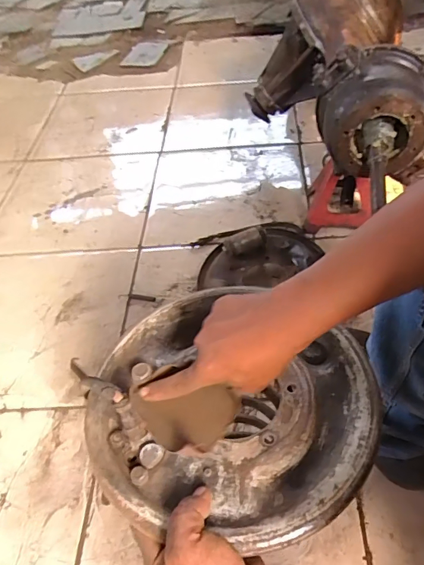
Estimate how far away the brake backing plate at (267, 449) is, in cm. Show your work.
Opposite edges: (84, 422), (380, 422)
Physical size ≈ 27.9 cm
Size in pixels = 380 − 84 = 296 px
Focal length ≈ 440 px
Distance from the camera = focal length × physical size ÷ size in pixels = 440 × 27.9 ÷ 296 = 41.5 cm
